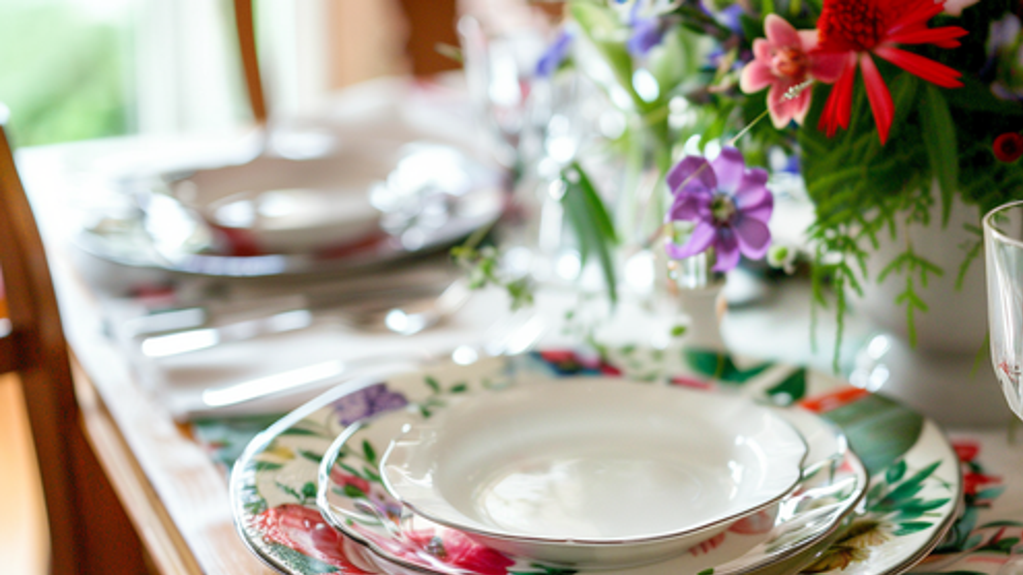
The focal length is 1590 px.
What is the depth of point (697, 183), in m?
0.691
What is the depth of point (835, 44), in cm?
62.0
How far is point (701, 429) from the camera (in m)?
0.681
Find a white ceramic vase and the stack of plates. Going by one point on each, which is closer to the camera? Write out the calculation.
White ceramic vase: at (939, 329), depth ≈ 72.4 cm
Stack of plates: at (585, 501), depth ≈ 64.2 cm
Compare the depths: 64.2 < 72.4
Closer to the camera: stack of plates
